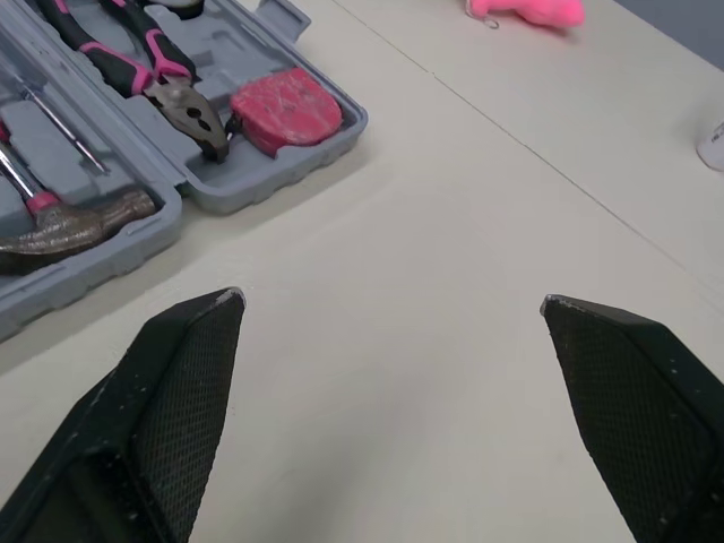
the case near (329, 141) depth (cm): 25.5
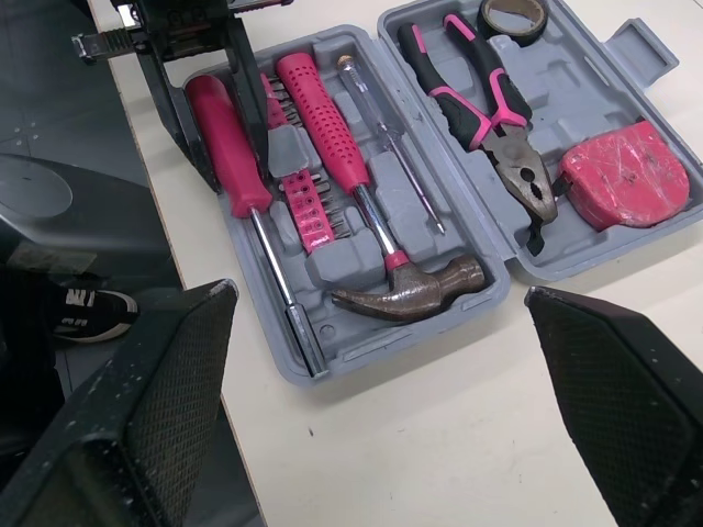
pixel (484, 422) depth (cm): 20.6
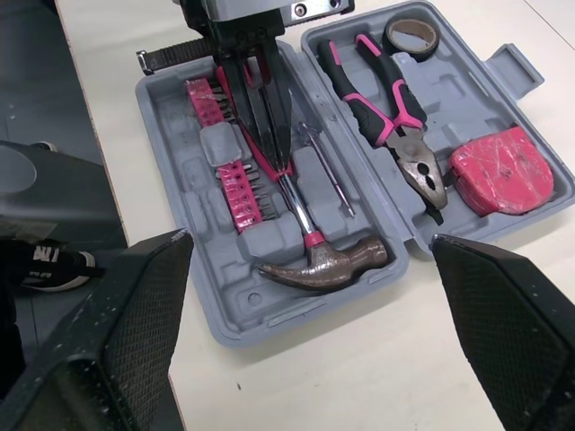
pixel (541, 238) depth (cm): 23.1
